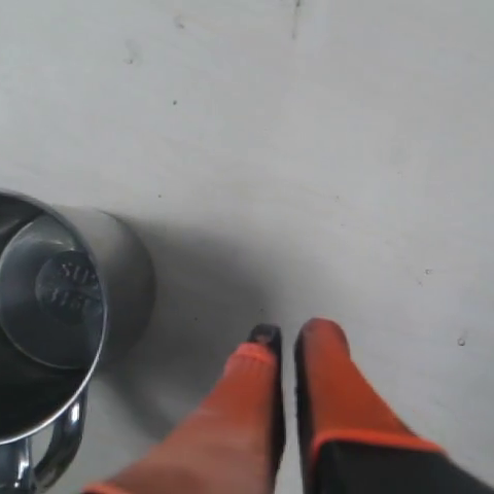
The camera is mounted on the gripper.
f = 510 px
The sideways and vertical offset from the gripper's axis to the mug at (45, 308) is 4.6 inches to the left and 1.9 inches down.
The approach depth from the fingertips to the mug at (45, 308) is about 4.4 inches.
